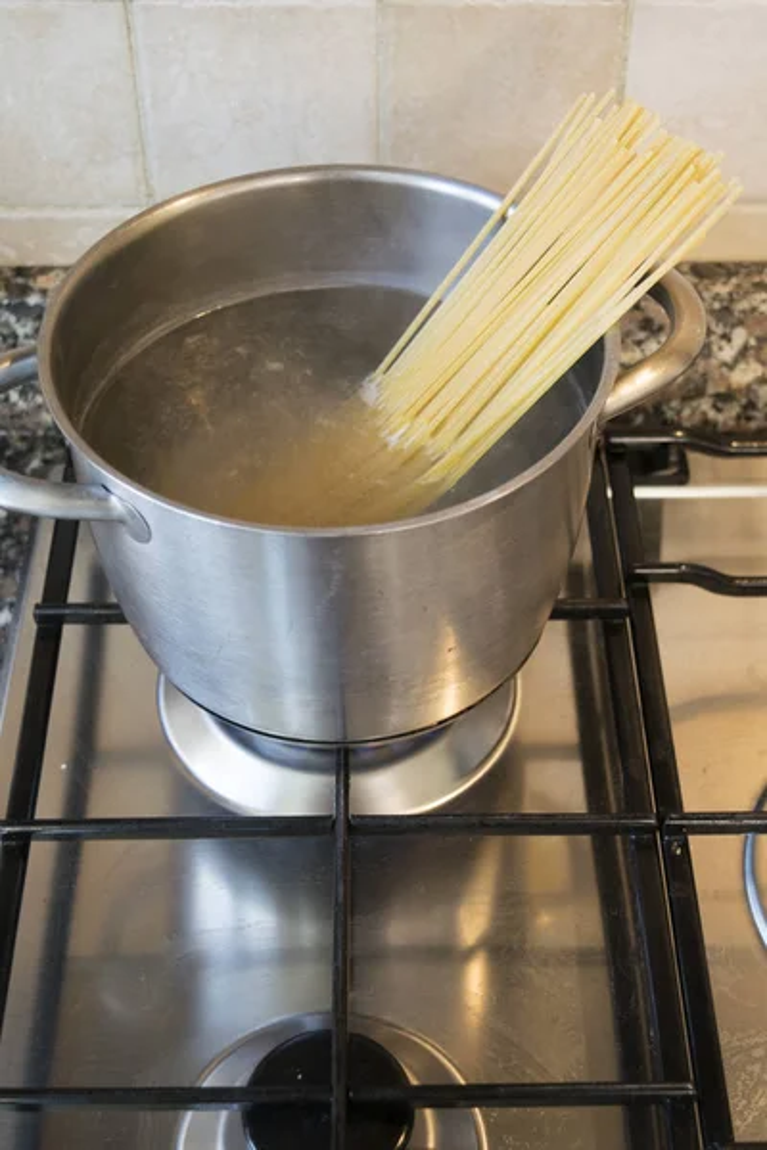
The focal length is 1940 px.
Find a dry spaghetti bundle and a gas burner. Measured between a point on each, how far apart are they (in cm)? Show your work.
Dry spaghetti bundle: pixel (509, 315), depth ~ 74.6 cm
Gas burner: pixel (311, 765), depth ~ 81.1 cm
Difference in the image plane ~ 19.6 cm
Depth difference = 81.1 - 74.6 = 6.5 cm
Total distance = sqrt(difference in the image plane**2 + depth difference**2) = sqrt(19.6**2 + 6.5**2) = 20.6 cm
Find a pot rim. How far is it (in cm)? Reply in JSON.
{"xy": [252, 183], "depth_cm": 81.6}
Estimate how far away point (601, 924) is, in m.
0.773
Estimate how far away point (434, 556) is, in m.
0.670
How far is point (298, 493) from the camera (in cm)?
77.5
